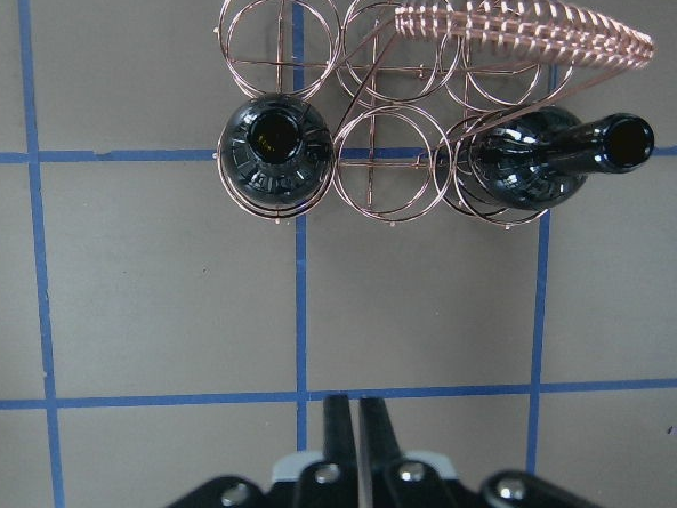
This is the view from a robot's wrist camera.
**Question:** Test item: indicate whether the bottle located at [274, 145] is located left or right of the gripper. Format: JSON
**Answer:** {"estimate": "left"}

**Question:** Does the TCP fall short of the bottle located at [274, 145] after 200mm along its heading? Format: JSON
**Answer:** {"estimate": false}

**Question:** in gripper-cam coordinates, is the bottle located at [274, 145] an up move or a down move? Format: JSON
**Answer:** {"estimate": "up"}

